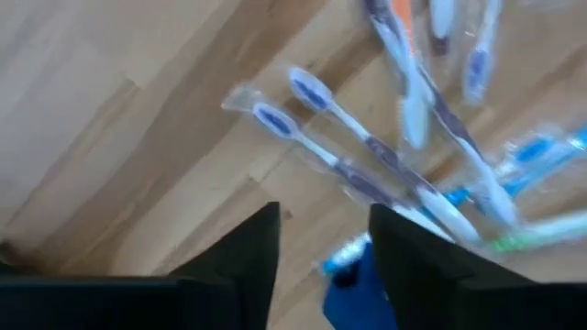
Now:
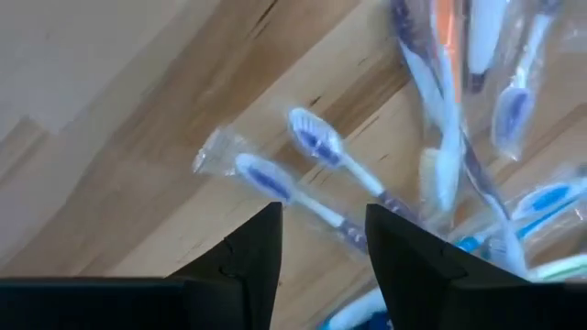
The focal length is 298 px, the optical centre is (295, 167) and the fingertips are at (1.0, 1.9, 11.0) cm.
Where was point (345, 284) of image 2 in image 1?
[345, 222]
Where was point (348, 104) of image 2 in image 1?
[337, 66]
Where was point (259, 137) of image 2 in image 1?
[271, 91]
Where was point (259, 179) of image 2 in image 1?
[266, 117]
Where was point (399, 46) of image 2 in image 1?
[372, 22]
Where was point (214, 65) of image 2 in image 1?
[239, 40]
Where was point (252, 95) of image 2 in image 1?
[265, 60]
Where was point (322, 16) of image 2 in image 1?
[313, 1]
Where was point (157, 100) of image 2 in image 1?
[203, 64]
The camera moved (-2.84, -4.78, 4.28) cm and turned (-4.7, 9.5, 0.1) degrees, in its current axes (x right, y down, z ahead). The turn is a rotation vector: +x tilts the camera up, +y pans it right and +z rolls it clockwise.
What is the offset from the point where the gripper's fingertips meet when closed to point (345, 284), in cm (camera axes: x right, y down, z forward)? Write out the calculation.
Match in image 1: (345, 222)
Lens distortion: small
Without the rotation = (345, 222) rotated by (4.7, -9.5, -0.1) degrees = (295, 196)
Shift in y = 196 - 284 = -88 px
Pixels from centre = 196 - 167 = 29 px
Depth = (focal length * move down - pixels from centre * move ahead) / shift = (298 * (-4.78) - 29 * 4.28) / (-88) = (-1424.44 - 124.12) / (-88) = -1548.56 / (-88) = 17.6 cm
Right of the camera = (x - centre x) * depth / focal length = (345 - 295) * 17.6 / 298 = 3.0 cm
Down from the camera = (y - centre y) * depth / focal length = (284 - 167) * 17.6 / 298 = 6.9 cm
From the fingertips = (right, down, depth) - fingertips = (3.0, 6.9, 17.6) - (1.0, 1.9, 11.0) = (2.0, 5.0, 6.6) cm
Between the fingers? no
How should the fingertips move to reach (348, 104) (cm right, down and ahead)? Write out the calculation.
Match in image 1: (337, 66)
Lens distortion: small
Without the rotation = (337, 66) rotated by (4.7, -9.5, -0.1) degrees = (288, 39)
Shift in y = 39 - 104 = -65 px
Pixels from centre = 39 - 167 = -128 px
Depth = (focal length * move down - pixels from centre * move ahead) / shift = (298 * (-4.78) - (-128) * 4.28) / (-65) = (-1424.44 - (-547.84)) / (-65) = -876.6 / (-65) = 13.5 cm
Right of the camera = (x - centre x) * depth / focal length = (348 - 295) * 13.5 / 298 = 2.4 cm
Down from the camera = (y - centre y) * depth / focal length = (104 - 167) * 13.5 / 298 = -2.9 cm
From the fingertips = (right, down, depth) - fingertips = (2.4, -2.9, 13.5) - (1.0, 1.9, 11.0) = (1.4, -4.8, 2.5) cm
Between the fingers? no
